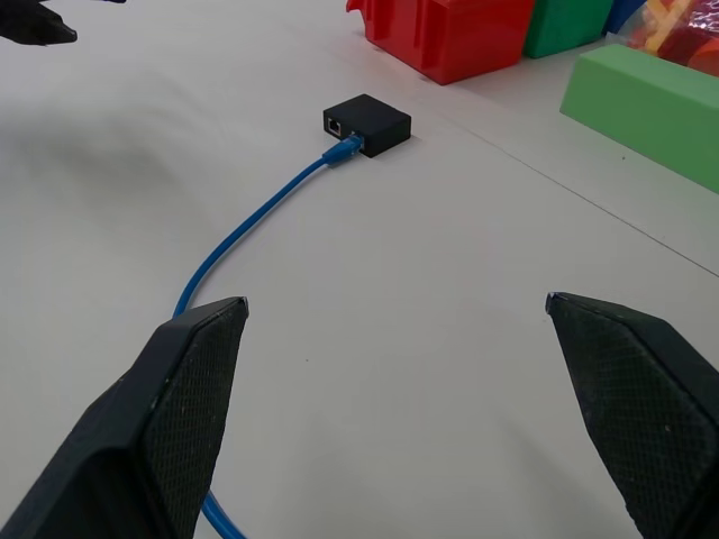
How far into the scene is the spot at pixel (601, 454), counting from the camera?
0.081 m
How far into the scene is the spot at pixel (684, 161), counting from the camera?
0.320 m
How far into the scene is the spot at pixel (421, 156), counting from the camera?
0.333 m
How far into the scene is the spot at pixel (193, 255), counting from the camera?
0.258 m
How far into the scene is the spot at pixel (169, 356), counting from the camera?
0.069 m
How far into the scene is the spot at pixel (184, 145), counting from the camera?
0.338 m
